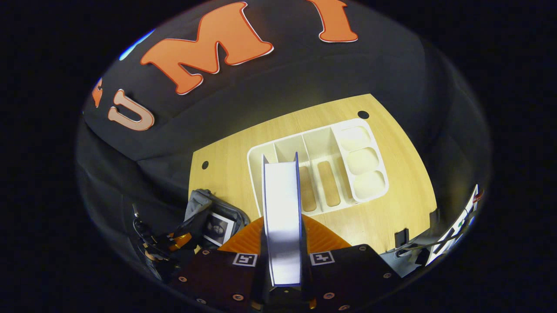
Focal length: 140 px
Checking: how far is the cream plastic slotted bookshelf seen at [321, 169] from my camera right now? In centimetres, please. 48.0 cm
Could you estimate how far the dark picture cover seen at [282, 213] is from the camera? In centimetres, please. 11.8 cm
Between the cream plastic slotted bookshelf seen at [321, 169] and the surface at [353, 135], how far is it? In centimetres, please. 19.9 cm
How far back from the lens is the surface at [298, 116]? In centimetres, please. 62.7 cm
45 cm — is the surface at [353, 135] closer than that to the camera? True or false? True
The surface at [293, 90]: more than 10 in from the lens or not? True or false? True
